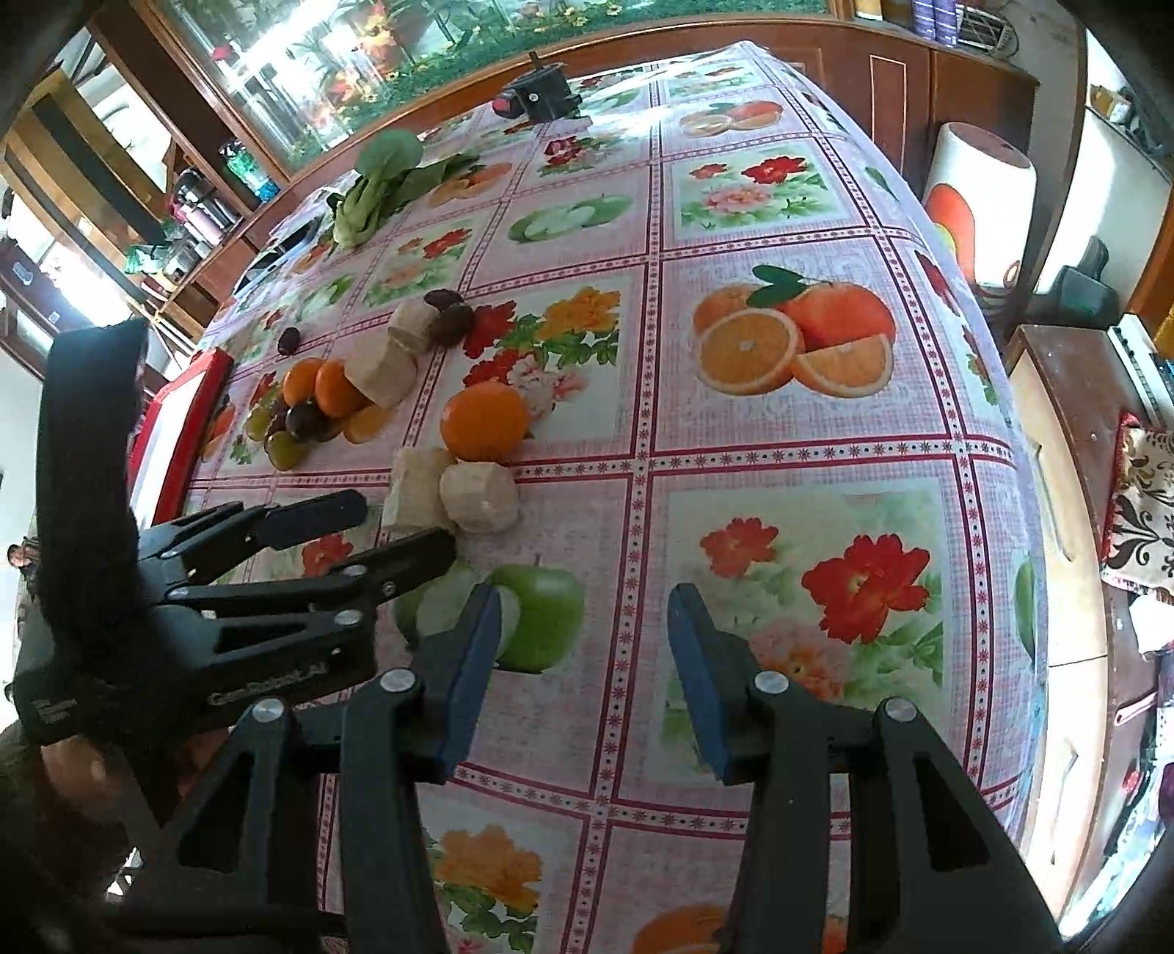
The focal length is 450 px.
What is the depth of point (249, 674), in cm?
8.0
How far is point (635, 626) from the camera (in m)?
0.144
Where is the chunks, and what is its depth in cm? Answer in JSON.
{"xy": [478, 495], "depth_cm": 16.0}
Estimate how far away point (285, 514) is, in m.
0.168
